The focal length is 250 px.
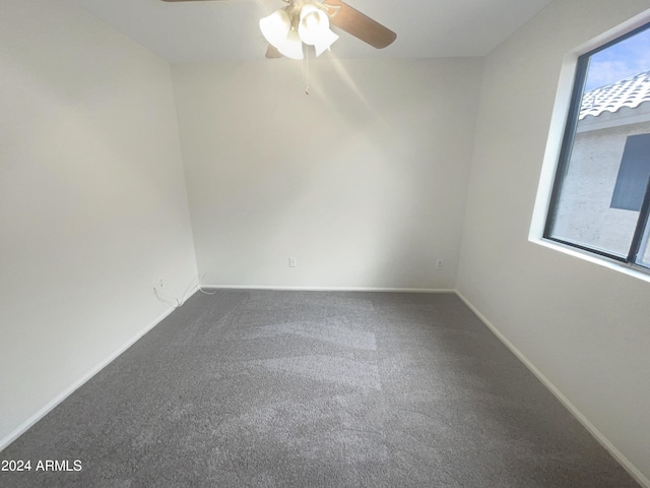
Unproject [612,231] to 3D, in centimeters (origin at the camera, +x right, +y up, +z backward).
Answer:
(160, 7, -137)

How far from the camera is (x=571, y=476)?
115 centimetres

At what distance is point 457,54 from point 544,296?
7.35ft

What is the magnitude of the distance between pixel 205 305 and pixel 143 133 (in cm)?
174

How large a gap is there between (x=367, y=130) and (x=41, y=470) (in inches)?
126

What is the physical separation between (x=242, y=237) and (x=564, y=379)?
9.71ft

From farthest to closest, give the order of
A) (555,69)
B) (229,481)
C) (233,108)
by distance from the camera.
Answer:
(233,108) > (555,69) > (229,481)

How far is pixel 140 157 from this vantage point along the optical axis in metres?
2.14

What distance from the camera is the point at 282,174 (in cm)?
270

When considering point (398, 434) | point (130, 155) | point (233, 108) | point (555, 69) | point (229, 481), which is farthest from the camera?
point (233, 108)

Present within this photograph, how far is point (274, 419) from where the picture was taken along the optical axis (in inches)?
55.6

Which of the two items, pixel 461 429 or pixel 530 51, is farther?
pixel 530 51

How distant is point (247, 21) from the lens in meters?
1.83

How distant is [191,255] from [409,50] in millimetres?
3096

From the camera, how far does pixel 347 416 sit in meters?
1.43

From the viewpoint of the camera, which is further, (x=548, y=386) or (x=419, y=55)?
(x=419, y=55)

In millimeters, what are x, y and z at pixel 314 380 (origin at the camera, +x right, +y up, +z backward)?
(-73, -934, -1687)

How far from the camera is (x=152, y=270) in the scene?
2324 mm

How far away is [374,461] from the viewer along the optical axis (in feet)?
3.95

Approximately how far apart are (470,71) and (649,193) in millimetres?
1872

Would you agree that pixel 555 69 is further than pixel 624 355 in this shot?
Yes

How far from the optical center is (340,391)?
1601mm

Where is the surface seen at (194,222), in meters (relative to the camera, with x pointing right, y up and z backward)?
(-1.52, 0.25, -2.88)
